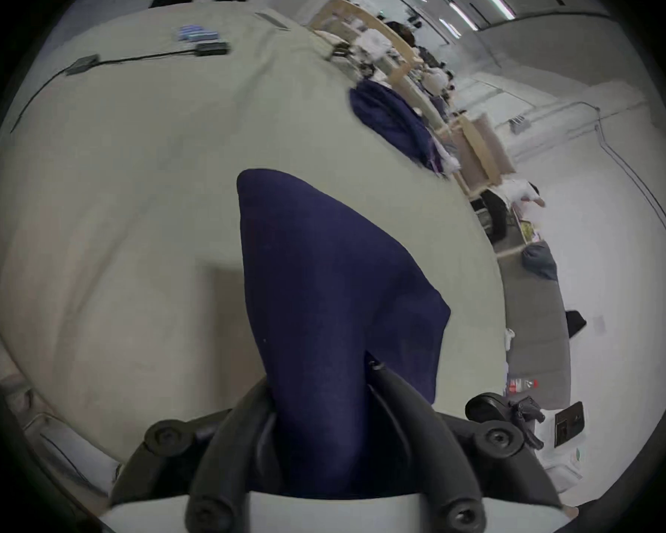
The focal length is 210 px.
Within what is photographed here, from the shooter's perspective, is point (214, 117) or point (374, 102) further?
point (374, 102)

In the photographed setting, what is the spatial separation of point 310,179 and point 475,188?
1557mm

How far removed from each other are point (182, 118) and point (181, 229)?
135 mm

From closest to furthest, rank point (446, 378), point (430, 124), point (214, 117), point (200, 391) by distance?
point (200, 391) < point (214, 117) < point (446, 378) < point (430, 124)

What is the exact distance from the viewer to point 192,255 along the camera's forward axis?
5.38 inches

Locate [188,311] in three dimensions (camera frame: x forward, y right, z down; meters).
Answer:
(0.125, -0.101, 0.031)

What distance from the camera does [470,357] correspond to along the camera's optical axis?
41.8 centimetres

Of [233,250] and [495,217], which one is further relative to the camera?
[495,217]

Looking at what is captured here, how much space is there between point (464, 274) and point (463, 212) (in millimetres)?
367

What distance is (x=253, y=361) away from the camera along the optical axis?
0.471 feet

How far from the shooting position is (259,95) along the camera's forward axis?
0.734 ft

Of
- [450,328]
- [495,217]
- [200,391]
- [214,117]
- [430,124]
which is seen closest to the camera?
[200,391]

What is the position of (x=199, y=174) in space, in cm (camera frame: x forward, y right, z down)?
(15.4, -11.9, -8.2)

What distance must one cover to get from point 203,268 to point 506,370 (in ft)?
4.157

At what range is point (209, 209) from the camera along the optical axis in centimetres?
15.4

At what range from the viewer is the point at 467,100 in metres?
3.994

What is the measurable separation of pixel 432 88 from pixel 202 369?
4.882 metres

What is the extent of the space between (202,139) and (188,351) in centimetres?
19.3

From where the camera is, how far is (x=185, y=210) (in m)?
0.140

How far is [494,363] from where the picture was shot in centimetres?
58.8

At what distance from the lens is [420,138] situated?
44.0cm

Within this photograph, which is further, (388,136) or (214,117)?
(388,136)

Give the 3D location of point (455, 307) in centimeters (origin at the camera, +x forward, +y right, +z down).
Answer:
(40.6, 26.7, 9.0)
